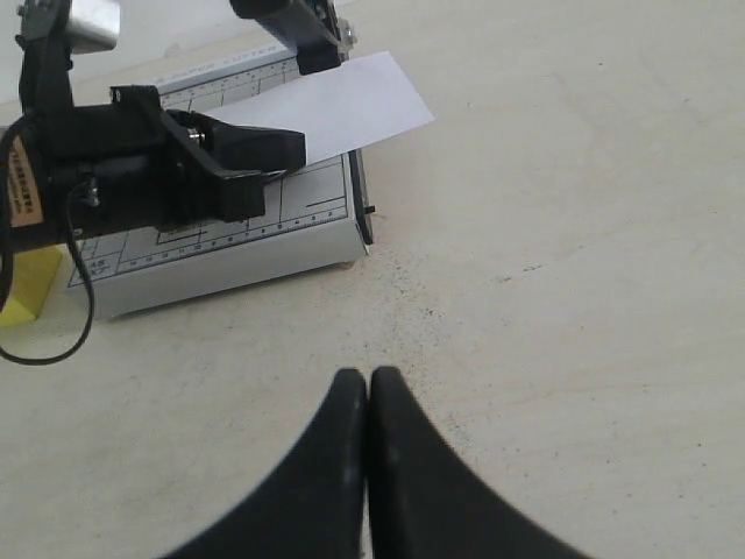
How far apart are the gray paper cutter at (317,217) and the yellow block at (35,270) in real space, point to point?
approx. 21.1 centimetres
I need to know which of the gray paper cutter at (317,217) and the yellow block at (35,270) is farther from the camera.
the yellow block
